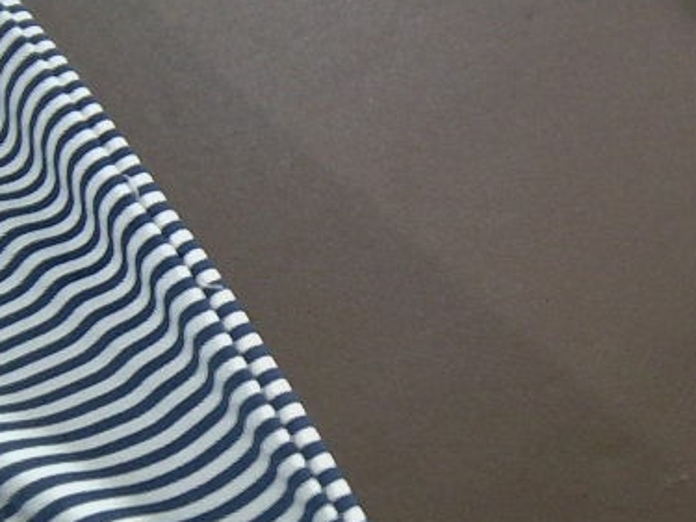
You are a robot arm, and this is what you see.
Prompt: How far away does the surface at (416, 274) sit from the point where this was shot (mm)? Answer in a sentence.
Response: The distance between the lens and the surface at (416, 274) is 224 millimeters.

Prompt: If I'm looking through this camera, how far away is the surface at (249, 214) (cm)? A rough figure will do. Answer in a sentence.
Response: From the viewpoint of this photo, the surface at (249, 214) is 24 centimeters away.

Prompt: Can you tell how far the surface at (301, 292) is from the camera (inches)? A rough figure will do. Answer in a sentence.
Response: From where the picture was taken, the surface at (301, 292) is about 9 inches away.

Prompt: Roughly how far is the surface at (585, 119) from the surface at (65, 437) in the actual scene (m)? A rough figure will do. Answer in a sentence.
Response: The actual distance between the surface at (585, 119) and the surface at (65, 437) is close to 0.15 meters.

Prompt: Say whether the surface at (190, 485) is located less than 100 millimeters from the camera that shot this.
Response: no

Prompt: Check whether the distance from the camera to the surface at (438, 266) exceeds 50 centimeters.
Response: no

